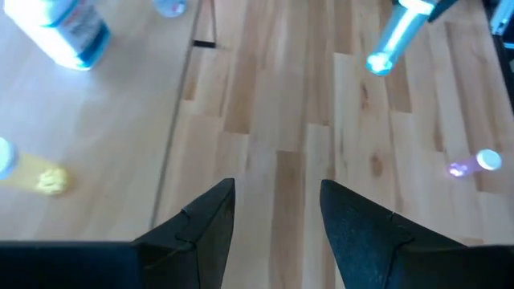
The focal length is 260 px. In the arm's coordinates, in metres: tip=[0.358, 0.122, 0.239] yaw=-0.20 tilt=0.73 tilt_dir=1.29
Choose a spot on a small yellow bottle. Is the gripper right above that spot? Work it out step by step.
Small yellow bottle: pixel (29, 173)
Going straight down, the gripper lands at: (254, 232)
Offset right in the picture ≈ -0.159 m
Offset up in the picture ≈ 0.024 m
Picture right, in the arm's axes = (cos(yaw), sin(yaw)) = (cos(-0.20), sin(-0.20)) = (0.980, -0.199)
Picture up, in the arm's axes = (-sin(yaw), cos(yaw)) = (0.199, 0.980)
Move = offset right · picture right + offset up · picture up = -0.159 · (0.980, -0.199) + 0.024 · (0.199, 0.980) = (-0.151, 0.055) m
Goal = tip + move = (0.358, 0.122) + (-0.151, 0.055) = (0.207, 0.177) m
Length of the move = √((-0.151)² + 0.055²) = 0.161 m
Lined up (within 0.02 m)? 0.161 ≥ 0.02, so no
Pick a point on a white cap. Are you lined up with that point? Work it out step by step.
White cap: pixel (487, 156)
Going straight down, the gripper lands at: (254, 232)
Offset right in the picture ≈ 0.306 m
Offset up in the picture ≈ 0.091 m
Picture right, in the arm's axes = (cos(yaw), sin(yaw)) = (cos(-0.20), sin(-0.20)) = (0.980, -0.199)
Picture up, in the arm's axes = (-sin(yaw), cos(yaw)) = (0.199, 0.980)
Move = offset right · picture right + offset up · picture up = 0.306 · (0.980, -0.199) + 0.091 · (0.199, 0.980) = (0.318, 0.028) m
Goal = tip + move = (0.358, 0.122) + (0.318, 0.028) = (0.676, 0.150) m
Length of the move = √(0.318² + 0.028²) = 0.319 m
Lined up (within 0.02 m)? 0.319 ≥ 0.02, so no
